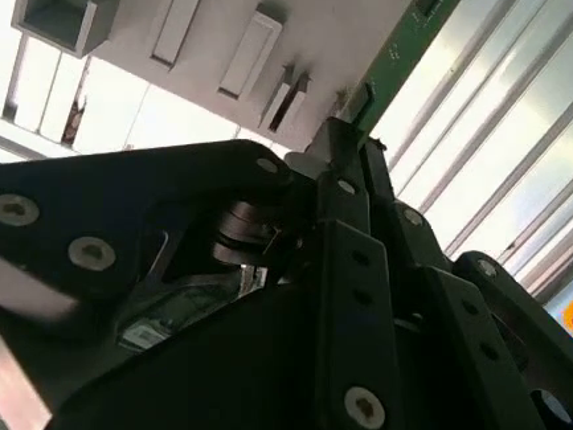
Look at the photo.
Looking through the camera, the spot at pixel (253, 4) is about 28.9 cm away.
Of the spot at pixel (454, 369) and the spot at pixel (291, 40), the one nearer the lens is the spot at pixel (454, 369).
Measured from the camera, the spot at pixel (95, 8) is 26.1 cm away.
